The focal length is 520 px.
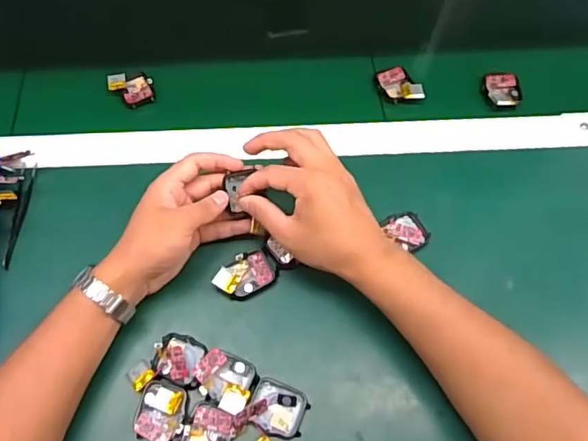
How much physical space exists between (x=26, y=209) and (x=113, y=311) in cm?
17.0

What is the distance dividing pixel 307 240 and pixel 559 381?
0.655ft

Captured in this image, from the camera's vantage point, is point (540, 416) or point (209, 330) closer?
point (540, 416)

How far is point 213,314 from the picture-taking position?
45.6 centimetres

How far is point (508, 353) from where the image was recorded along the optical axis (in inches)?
15.21

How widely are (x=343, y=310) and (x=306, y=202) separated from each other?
116mm

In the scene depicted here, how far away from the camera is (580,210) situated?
1.668 ft

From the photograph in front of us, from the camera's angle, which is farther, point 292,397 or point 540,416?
point 292,397

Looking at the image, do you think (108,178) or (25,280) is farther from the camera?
(108,178)

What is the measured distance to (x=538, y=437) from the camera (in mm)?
368

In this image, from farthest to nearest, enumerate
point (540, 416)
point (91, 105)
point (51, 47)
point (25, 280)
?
point (51, 47) > point (91, 105) > point (25, 280) > point (540, 416)

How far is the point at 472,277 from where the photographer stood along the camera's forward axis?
494 millimetres

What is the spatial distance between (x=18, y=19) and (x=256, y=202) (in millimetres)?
1059

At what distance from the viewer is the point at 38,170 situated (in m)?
0.50

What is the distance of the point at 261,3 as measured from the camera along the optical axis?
1.12m

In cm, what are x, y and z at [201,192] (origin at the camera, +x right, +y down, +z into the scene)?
(-8.4, -2.5, 45.8)

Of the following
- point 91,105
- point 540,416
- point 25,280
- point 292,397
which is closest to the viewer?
point 540,416

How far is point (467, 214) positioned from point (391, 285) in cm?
15.5

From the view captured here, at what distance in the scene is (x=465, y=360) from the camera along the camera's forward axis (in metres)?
0.39

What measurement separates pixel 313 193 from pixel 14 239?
29.2cm

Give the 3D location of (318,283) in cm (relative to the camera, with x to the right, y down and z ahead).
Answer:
(2.1, 5.7, 47.4)

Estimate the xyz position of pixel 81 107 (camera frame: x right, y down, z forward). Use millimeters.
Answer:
(-236, -125, 548)

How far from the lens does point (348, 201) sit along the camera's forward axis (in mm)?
415
